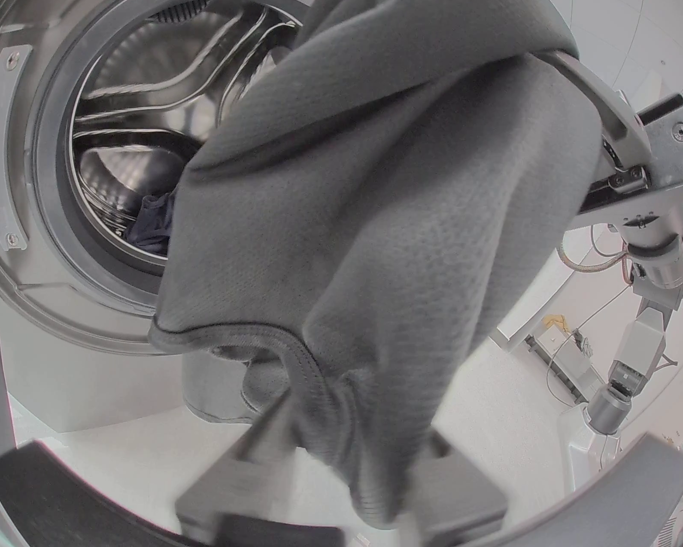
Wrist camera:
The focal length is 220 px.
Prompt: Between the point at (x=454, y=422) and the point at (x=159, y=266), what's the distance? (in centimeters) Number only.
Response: 99.3

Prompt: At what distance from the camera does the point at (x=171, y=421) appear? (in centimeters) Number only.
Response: 32.0

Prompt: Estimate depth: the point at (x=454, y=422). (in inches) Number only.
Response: 27.7

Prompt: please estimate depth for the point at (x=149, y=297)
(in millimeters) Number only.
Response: 174

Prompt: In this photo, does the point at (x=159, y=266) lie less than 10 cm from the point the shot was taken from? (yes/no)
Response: No.

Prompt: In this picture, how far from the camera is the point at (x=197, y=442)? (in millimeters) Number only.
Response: 321

